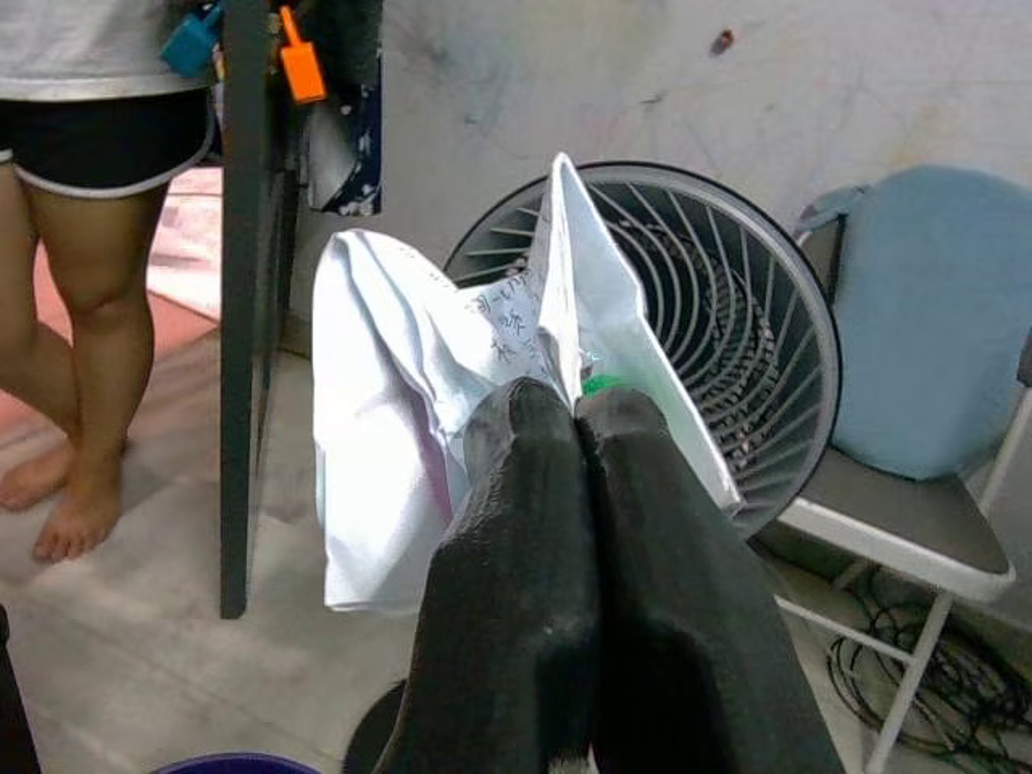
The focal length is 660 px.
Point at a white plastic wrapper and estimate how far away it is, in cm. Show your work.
Pixel: (410, 347)
Edges: (314, 434), (652, 332)
Apparent size = √((652 − 314)² + (434 − 332)²) = 353 px
Real size ≈ 6.8 cm
Distance from the camera = focal length × real size / apparent size = 660 × 6.8 / 353 = 12.7 cm
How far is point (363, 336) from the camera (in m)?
0.12
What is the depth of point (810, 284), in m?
0.36
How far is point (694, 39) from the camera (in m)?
1.01
